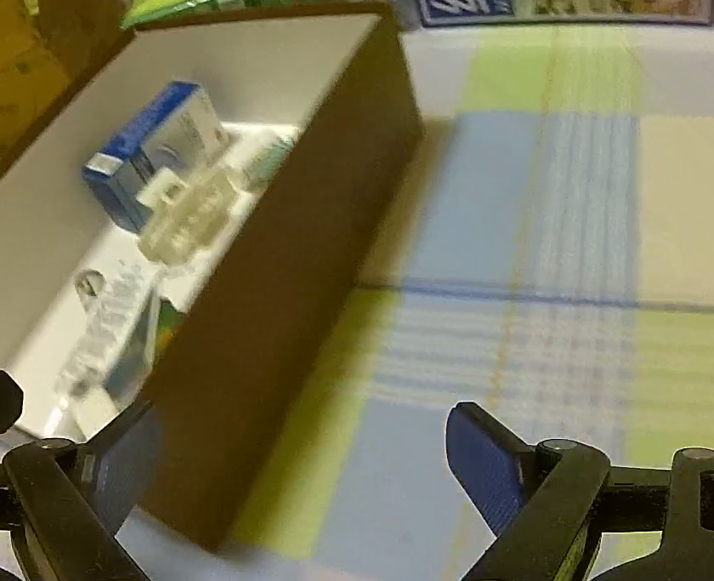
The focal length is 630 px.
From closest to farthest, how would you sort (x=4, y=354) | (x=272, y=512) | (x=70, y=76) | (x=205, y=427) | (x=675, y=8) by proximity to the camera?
(x=205, y=427), (x=272, y=512), (x=4, y=354), (x=675, y=8), (x=70, y=76)

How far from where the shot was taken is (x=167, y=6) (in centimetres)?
54.0

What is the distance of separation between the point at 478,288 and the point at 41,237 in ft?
1.073

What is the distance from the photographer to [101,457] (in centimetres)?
9.4

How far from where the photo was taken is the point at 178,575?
1.002 feet

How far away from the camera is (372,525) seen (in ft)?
0.999

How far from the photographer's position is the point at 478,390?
13.31 inches

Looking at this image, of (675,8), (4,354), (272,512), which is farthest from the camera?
(675,8)

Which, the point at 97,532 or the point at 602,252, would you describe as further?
the point at 602,252

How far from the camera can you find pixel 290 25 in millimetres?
439

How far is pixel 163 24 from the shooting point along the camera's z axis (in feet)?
1.572

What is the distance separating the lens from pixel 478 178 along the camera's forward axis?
17.19 inches

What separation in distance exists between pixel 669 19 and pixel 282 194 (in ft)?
1.346

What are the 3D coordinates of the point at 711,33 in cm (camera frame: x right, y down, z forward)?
(32.2, -22.3, 47.1)

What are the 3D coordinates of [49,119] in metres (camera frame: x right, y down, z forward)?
(-0.236, -0.131, 0.436)

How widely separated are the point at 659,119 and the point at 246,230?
1.067 ft

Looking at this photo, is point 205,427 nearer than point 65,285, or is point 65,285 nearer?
point 205,427

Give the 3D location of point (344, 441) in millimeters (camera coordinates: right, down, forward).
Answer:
(-6, 82, 339)

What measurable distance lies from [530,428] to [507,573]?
0.266m

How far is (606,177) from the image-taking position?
406 mm

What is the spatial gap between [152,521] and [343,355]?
0.486 ft

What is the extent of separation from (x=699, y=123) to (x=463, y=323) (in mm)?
244

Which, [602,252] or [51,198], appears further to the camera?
[51,198]
